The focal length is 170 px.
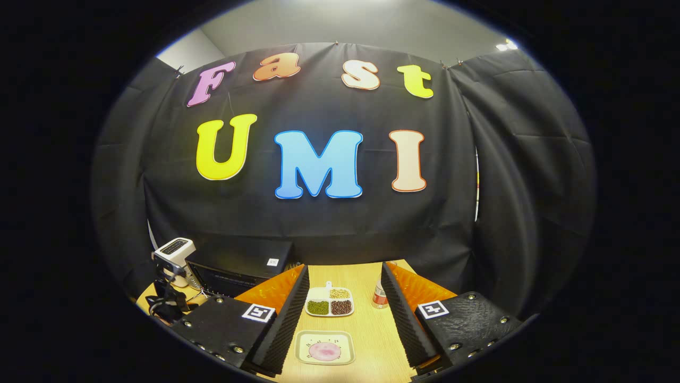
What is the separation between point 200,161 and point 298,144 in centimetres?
45.3

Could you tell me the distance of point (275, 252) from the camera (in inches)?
18.57

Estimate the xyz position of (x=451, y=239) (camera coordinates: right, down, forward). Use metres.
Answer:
(0.562, 0.254, 0.712)

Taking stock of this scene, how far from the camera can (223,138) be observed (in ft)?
1.768

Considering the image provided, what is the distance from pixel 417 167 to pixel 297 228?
577mm

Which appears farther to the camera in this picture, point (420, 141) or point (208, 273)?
point (420, 141)

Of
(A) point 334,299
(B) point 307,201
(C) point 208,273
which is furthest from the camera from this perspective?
(B) point 307,201

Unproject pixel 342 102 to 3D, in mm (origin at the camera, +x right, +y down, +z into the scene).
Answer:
(7, -427, 598)

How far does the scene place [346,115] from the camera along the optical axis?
1.992 feet

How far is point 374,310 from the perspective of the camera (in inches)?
16.48

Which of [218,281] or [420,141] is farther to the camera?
[420,141]

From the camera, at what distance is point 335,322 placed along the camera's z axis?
370mm

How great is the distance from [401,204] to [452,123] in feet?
1.833

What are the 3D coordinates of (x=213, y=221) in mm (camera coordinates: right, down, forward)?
(-561, 126, 584)

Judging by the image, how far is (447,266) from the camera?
703 mm

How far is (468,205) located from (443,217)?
0.560ft

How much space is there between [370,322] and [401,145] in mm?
739

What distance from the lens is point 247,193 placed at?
0.595 m

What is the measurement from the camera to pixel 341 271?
65.4cm

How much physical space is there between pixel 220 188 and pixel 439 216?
3.246 ft

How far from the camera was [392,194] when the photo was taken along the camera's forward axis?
67.4 centimetres

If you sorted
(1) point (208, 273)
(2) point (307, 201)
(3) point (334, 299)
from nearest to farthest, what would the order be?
(1) point (208, 273) < (3) point (334, 299) < (2) point (307, 201)
